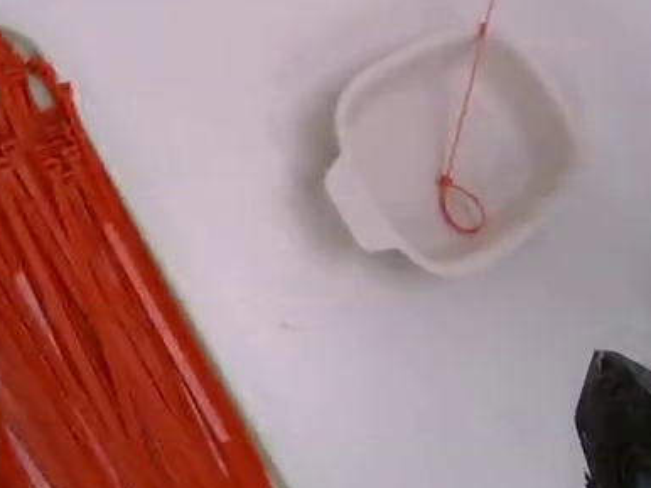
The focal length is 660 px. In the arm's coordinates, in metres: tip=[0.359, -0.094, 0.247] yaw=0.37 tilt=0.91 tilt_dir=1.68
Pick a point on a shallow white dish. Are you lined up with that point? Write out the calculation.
Shallow white dish: pixel (397, 112)
Going straight down, the gripper lands at: (95, 427)
Offset right in the image: about 0.194 m
Offset up in the image: about 0.210 m
Image right, in the arm's axes = (cos(yaw), sin(yaw)) = (cos(0.37), sin(0.37)) = (0.932, 0.362)
Image up, in the arm's axes = (-sin(yaw), cos(yaw)) = (-0.362, 0.932)
Move = offset right * image right + offset up * image up = 0.194 * (0.932, 0.362) + 0.210 * (-0.362, 0.932) = (0.105, 0.266) m
Goal = tip + move = (0.359, -0.094) + (0.105, 0.266) = (0.464, 0.172) m
Distance to move = sqrt(0.105^2 + 0.266^2) = 0.286 m
Lined up (within 0.02 m)? 0.286 >= 0.02, so no
